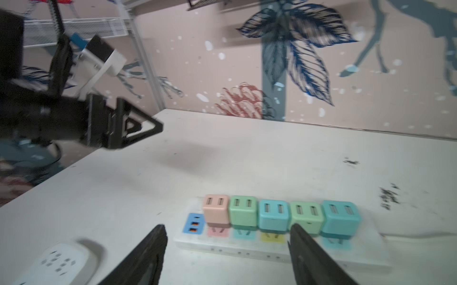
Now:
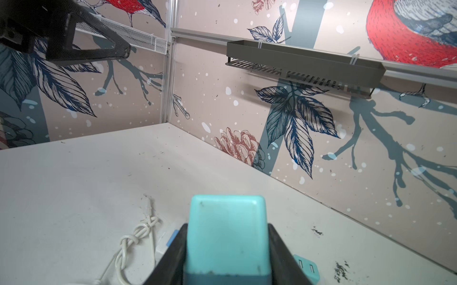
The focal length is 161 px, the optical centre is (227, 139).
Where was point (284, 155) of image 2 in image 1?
[293, 92]
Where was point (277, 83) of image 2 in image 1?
[259, 7]
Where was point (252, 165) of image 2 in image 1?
[262, 118]
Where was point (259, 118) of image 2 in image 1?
[253, 61]
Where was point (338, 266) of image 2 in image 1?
[383, 192]
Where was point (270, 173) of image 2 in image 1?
[283, 118]
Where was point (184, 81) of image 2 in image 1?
[162, 57]
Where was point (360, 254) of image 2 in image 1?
[411, 169]
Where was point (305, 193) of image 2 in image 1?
[329, 124]
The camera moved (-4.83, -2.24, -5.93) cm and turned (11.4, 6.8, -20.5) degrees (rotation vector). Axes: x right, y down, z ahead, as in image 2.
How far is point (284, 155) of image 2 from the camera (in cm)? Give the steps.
Match in image 1: (293, 92)
Lens distortion: small
With the camera's turn undone = (293, 92) rotated by (-11.4, -6.8, 20.5) degrees = (277, 147)
Shift in y = 147 - 155 = -8 px, too small to triangulate
Depth: about 62.9 cm
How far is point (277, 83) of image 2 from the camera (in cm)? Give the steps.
Match in image 1: (259, 7)
Lens distortion: small, but non-square pixels can throw off triangulation
Depth: about 59.8 cm
